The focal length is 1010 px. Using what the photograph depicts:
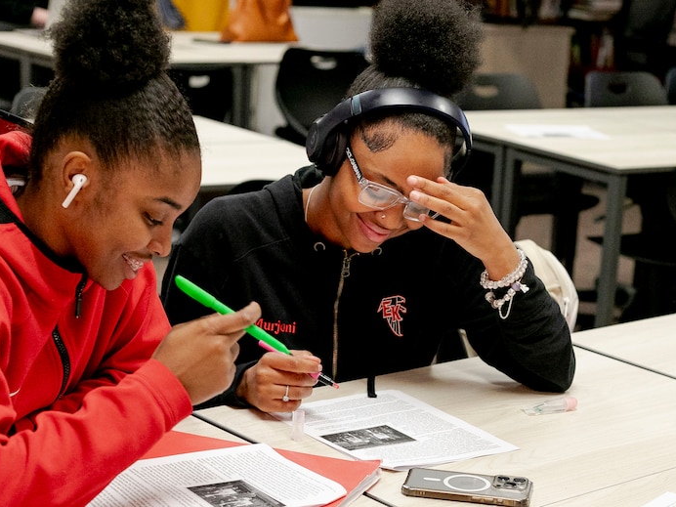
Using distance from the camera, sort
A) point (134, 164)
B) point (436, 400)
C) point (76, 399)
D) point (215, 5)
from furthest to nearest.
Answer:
point (215, 5) > point (436, 400) > point (76, 399) > point (134, 164)

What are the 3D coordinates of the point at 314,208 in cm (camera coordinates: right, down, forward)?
(-4, -8, 169)

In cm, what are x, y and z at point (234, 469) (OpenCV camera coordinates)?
(-13, 27, 124)

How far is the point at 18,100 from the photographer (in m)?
2.28

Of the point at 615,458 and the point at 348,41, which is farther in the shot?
the point at 348,41

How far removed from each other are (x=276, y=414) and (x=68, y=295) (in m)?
0.42

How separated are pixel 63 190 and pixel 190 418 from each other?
18.7 inches

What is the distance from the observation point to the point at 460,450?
137 centimetres

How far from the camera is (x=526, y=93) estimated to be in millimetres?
4362

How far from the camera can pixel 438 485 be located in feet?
4.08

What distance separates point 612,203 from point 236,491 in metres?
2.15

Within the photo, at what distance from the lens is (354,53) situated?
4486 mm

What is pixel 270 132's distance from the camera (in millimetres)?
6214

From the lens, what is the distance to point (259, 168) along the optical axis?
2898mm

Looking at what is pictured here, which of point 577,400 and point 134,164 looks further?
point 577,400

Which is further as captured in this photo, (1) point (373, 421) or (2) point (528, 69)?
(2) point (528, 69)

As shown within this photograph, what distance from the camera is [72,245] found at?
1140 millimetres

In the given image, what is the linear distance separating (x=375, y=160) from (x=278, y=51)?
141 inches

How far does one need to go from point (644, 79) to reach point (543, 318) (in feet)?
11.1

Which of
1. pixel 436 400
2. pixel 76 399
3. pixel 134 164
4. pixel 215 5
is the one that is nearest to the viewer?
pixel 134 164

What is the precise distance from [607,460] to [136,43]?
816mm

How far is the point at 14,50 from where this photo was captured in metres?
4.61

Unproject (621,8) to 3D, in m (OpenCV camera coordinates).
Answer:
(2.06, -1.78, 7.36)
